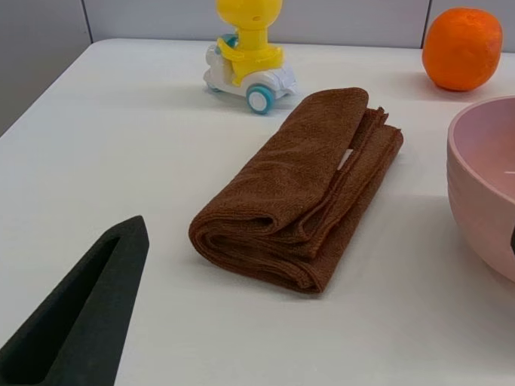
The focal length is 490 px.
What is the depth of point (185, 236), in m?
0.31
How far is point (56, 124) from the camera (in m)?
0.42
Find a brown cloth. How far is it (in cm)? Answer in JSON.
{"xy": [271, 230], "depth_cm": 26.0}
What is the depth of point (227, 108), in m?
0.45
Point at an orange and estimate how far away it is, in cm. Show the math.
Position in the image: (464, 35)
Edge pixels: (424, 41), (499, 56)
Span in the image = √((499 - 424)² + (56 - 41)²) = 76 px
Physical span ≈ 7.1 cm
Depth = focal length · physical span / span in the image = 490 · 7.1 / 76 = 45.8 cm
